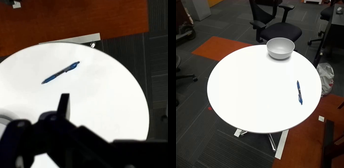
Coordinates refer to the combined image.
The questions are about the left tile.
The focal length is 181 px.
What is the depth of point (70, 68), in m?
0.573
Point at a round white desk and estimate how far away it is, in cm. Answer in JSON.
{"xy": [102, 91], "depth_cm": 61.0}
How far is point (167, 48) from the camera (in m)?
1.370
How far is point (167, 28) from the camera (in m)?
1.315
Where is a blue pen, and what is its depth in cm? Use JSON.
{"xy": [60, 72], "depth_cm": 57.7}
